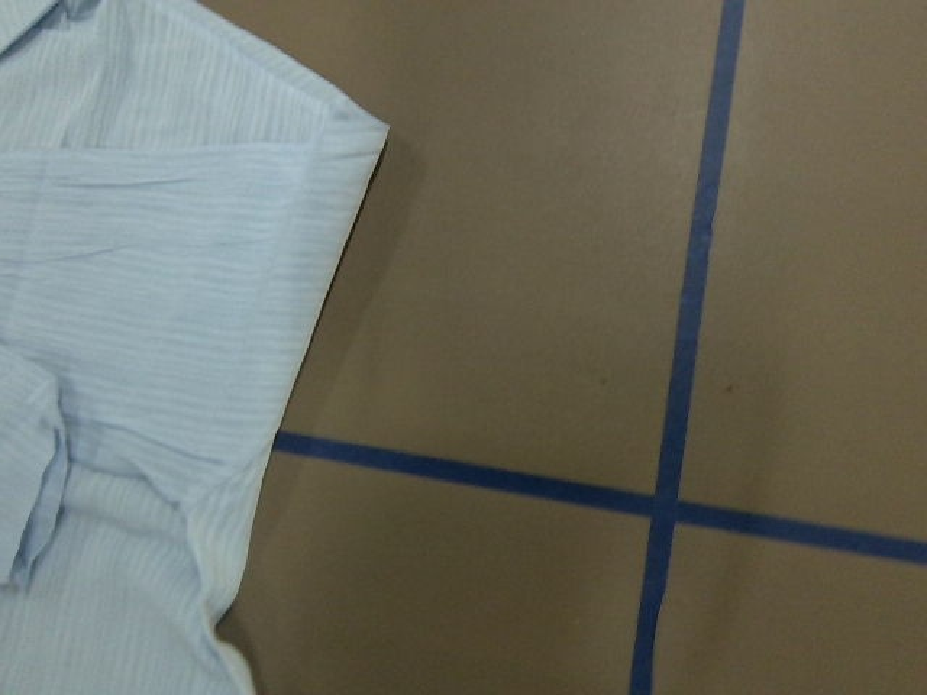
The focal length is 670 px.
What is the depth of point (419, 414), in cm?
30.6
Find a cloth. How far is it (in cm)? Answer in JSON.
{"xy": [184, 173], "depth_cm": 33.5}
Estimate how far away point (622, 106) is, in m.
0.315
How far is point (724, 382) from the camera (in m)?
0.292
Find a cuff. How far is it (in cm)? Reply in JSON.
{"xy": [34, 449], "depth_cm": 31.9}
